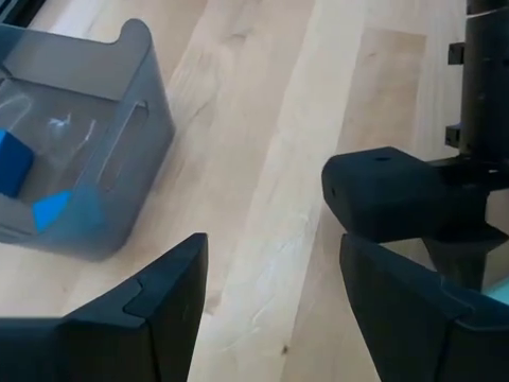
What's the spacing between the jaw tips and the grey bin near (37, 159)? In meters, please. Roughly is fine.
0.23
